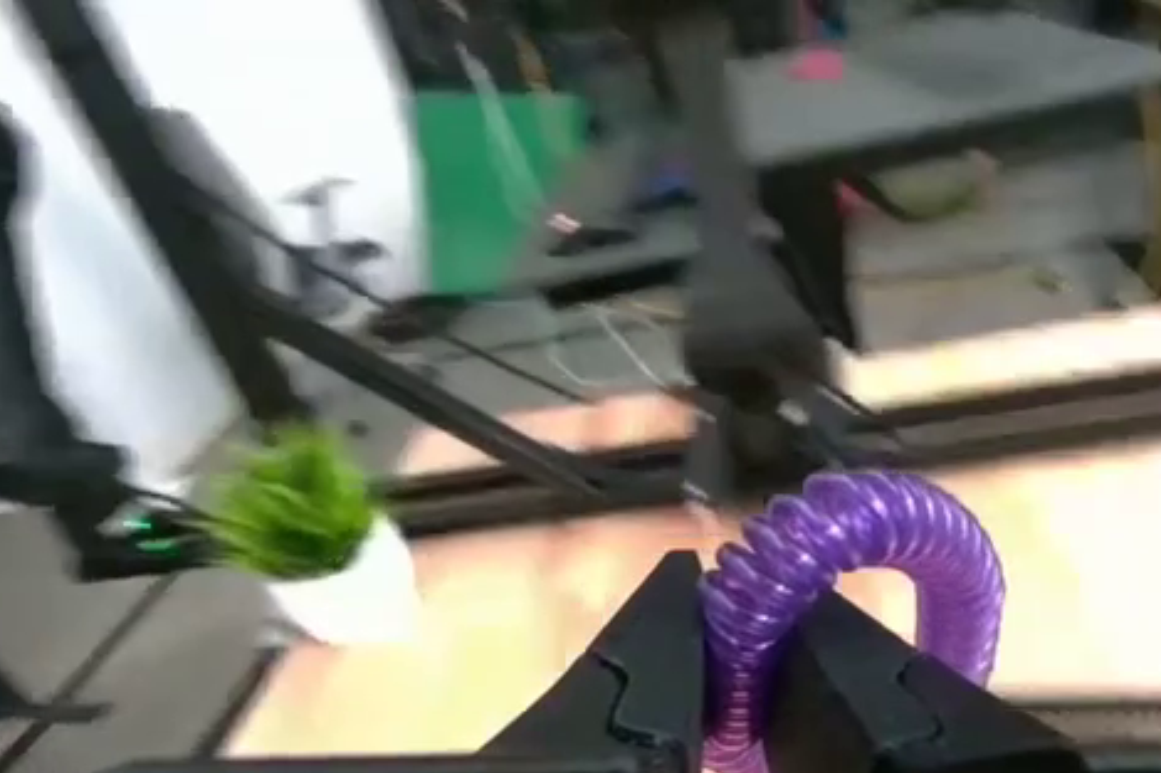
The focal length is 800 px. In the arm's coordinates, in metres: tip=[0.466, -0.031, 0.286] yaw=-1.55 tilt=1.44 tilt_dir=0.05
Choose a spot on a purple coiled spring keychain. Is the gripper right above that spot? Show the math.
Purple coiled spring keychain: pixel (873, 519)
Where the gripper would land: below the image
Gap right in the image ~ 0.017 m
Gap up in the image ~ -0.017 m, ignoring height (the point only appears above the landing spot because of the viewpoint)
Image right, in the arm's axes = (cos(yaw), sin(yaw)) = (cos(-1.55), sin(-1.55)) = (0.021, -1.000)
Image up, in the arm's axes = (-sin(yaw), cos(yaw)) = (1.000, 0.021)
Move = gap right * image right + gap up * image up = 0.017 * (0.021, -1.000) + (-0.017) * (1.000, 0.021) = (-0.017, -0.017) m
Target = tip + move = (0.466, -0.031) + (-0.017, -0.017) = (0.449, -0.048) m
Distance to move = sqrt((-0.017)**2 + (-0.017)**2) = 0.024 m
Lined up (within 0.02 m)? 0.024 >= 0.02, so no
